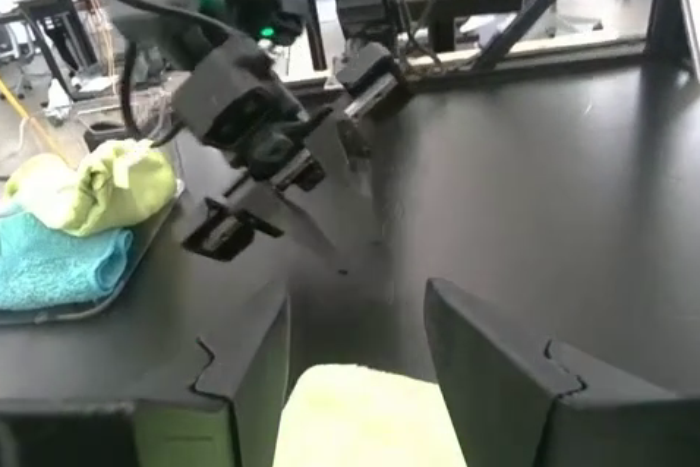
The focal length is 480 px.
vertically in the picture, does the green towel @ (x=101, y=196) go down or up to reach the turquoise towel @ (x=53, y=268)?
Down.

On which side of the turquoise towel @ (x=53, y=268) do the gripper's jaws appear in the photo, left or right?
Right.

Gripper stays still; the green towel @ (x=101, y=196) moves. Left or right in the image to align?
Right.

